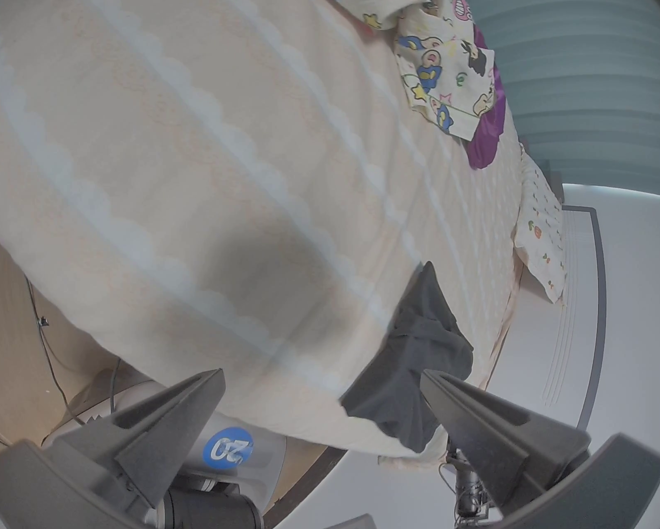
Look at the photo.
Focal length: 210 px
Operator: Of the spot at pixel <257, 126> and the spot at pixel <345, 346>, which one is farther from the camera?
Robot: spot at pixel <345, 346>
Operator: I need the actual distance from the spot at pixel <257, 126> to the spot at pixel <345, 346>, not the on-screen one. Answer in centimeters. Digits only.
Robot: 17.7
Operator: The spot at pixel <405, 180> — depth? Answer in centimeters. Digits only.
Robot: 20.5
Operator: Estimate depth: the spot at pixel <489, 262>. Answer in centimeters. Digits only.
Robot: 45.0
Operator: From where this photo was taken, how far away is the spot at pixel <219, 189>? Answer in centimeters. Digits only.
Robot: 10.5
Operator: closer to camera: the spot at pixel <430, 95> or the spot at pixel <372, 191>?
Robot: spot at pixel <372, 191>
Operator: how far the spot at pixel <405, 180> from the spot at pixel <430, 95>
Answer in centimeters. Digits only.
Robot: 14.4
